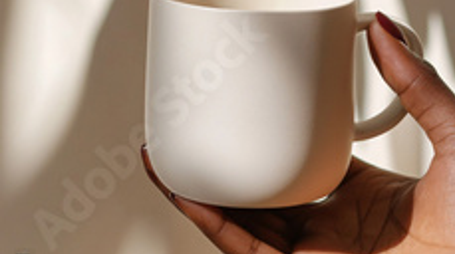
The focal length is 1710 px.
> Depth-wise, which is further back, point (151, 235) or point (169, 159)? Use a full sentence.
Between point (151, 235) and point (169, 159), the one lying at greater depth is point (151, 235).
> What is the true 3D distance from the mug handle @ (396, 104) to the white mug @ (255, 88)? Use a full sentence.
The Euclidean distance from the mug handle @ (396, 104) to the white mug @ (255, 88) measures 9.1 centimetres.
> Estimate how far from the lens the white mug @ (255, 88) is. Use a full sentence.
In this image, the depth of the white mug @ (255, 88) is roughly 64.7 centimetres.
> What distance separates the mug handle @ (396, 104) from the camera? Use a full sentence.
From the lens, the mug handle @ (396, 104) is about 71.7 centimetres away.
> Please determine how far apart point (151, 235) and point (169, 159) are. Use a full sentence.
The distance separating point (151, 235) and point (169, 159) is roughly 15.1 centimetres.
